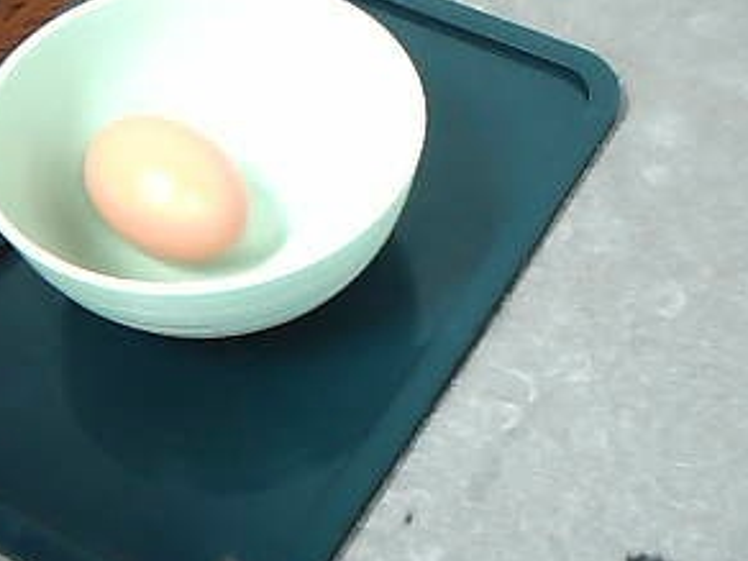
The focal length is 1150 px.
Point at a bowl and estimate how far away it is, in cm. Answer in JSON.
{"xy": [283, 70], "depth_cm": 39.0}
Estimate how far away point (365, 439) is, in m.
0.351
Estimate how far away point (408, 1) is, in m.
0.464
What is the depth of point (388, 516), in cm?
34.0
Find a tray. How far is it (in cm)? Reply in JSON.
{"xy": [111, 454], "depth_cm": 34.7}
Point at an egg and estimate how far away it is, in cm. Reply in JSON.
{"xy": [162, 183], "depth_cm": 36.8}
